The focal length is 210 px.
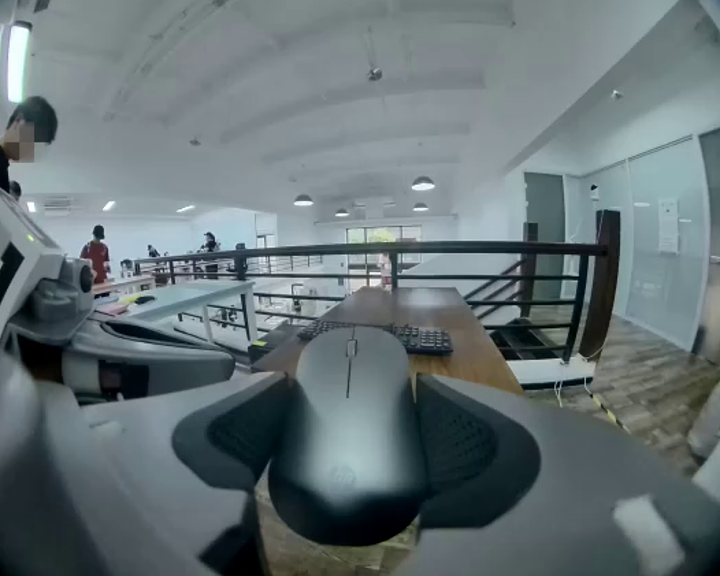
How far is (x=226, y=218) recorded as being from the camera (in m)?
5.677

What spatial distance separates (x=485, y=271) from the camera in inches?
94.20

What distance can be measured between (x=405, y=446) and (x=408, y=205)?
274.28 inches

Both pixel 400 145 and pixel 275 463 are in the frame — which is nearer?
pixel 275 463

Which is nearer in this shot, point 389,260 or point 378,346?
point 378,346

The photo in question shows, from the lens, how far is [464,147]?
12.506 ft

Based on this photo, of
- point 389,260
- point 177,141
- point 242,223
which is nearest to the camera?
point 389,260

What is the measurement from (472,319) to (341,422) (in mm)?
762

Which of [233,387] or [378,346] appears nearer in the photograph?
[233,387]

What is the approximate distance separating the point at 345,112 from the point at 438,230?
14.580ft

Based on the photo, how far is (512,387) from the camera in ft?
1.105

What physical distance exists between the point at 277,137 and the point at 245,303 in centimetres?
382.2

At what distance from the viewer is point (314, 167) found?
4.777 metres

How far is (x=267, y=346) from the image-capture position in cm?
103.3

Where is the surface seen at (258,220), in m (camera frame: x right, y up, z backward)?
(-3.066, 2.011, -5.652)

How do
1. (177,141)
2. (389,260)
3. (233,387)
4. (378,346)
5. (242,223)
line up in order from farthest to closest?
(242,223)
(177,141)
(389,260)
(378,346)
(233,387)

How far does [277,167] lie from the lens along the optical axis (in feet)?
15.262

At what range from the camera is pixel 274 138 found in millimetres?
3491

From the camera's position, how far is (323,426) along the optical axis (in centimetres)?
7.4

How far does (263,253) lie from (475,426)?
1749 millimetres

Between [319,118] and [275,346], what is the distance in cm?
398.1

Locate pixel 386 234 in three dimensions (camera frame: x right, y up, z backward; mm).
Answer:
(919, 1822, -6915)

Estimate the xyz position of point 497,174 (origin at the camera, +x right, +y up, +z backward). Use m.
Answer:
(2.295, 1.851, -2.815)
